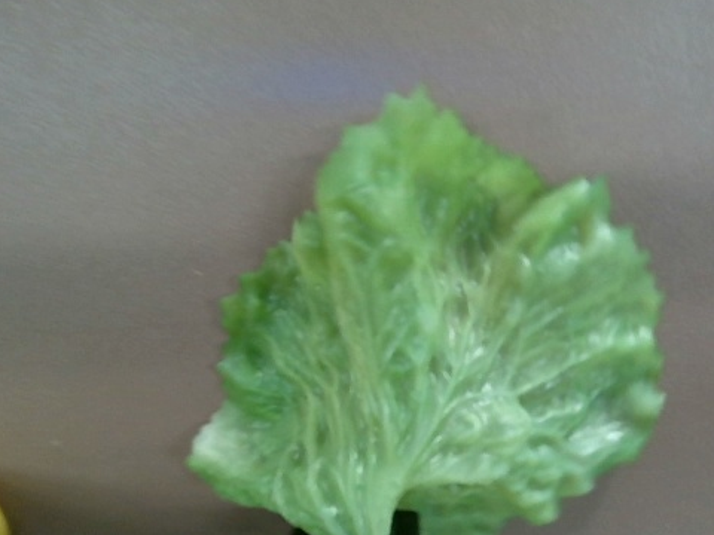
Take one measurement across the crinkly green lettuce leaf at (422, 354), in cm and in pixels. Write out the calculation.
Actual span ≈ 10.8 cm
Endpoints: (256, 507), (606, 187)
Span in the image = √((606 − 256)² + (507 − 187)²) = 474 px
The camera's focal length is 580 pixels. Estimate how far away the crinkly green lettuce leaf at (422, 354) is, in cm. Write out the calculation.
Distance from the camera = focal length × actual span / span in the image = 580 × 10.8 / 474 = 13.2 cm
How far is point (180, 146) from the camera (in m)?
0.134
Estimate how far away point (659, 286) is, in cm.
14.8
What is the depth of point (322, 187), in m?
0.122
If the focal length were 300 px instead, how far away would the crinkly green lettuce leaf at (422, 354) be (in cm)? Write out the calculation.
Distance from the camera = focal length × actual span / span in the image = 300 × 10.8 / 474 = 6.8 cm
